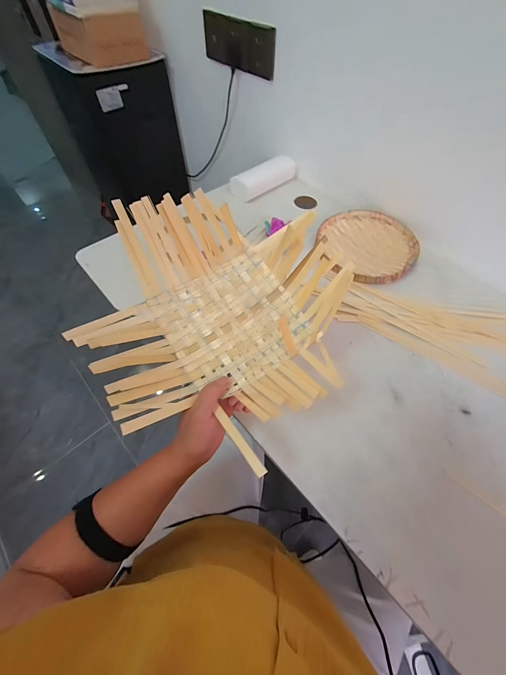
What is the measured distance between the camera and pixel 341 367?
439 millimetres

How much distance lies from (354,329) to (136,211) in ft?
1.273

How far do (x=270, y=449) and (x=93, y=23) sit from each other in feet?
3.684

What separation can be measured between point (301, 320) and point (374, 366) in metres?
0.185

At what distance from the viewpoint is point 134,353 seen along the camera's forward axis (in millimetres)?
287

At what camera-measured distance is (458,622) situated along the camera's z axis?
284mm

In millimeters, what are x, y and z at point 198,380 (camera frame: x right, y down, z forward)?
(-67, 52, 320)

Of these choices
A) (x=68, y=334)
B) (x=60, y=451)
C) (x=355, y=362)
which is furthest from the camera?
(x=60, y=451)

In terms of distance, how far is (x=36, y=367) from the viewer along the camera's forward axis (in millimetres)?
1215

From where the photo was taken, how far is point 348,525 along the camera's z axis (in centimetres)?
32.7

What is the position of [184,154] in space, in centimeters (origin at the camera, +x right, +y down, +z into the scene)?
(-27.8, -74.6, 107.6)

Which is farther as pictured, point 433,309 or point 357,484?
point 433,309

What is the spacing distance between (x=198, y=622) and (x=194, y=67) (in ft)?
4.282

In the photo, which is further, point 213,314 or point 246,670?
point 213,314

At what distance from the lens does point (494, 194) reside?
1.678 feet

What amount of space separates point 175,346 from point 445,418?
0.411 meters

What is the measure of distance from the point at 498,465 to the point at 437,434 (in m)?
0.080

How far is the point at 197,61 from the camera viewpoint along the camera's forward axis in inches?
34.02

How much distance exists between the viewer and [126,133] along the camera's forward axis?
90.8cm

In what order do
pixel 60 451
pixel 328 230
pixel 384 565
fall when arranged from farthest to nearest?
pixel 60 451
pixel 328 230
pixel 384 565

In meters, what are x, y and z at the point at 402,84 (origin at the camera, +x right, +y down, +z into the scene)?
(0.313, -0.528, 0.551)

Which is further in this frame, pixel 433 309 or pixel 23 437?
pixel 23 437

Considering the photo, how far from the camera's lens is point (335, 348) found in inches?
17.97
